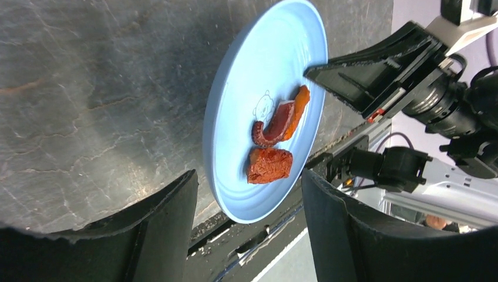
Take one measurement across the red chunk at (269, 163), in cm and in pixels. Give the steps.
Real size: about 3.5 cm
Opposite edges: (269, 147), (269, 183)
Size in pixels = 183 - 147 = 36 px
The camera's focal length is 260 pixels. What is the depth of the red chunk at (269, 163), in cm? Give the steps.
Depth = focal length * real size / size in pixels = 260 * 3.5 / 36 = 25.3 cm
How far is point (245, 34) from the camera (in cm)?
15.2
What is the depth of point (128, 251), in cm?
6.3
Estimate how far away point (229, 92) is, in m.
0.19
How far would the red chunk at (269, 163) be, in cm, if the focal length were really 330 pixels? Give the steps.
Depth = focal length * real size / size in pixels = 330 * 3.5 / 36 = 32.1 cm
